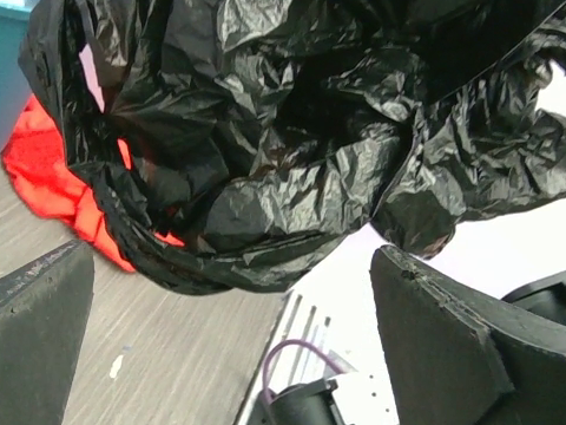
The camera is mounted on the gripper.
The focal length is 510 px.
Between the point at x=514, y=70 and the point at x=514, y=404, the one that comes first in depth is the point at x=514, y=404.
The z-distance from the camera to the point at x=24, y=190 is 0.630 m.
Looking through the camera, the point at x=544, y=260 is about 0.729 m away.
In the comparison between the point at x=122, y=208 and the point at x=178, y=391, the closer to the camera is the point at x=122, y=208.
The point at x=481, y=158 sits 0.228 m from the camera.
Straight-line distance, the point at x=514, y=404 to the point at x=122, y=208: 0.093 m.
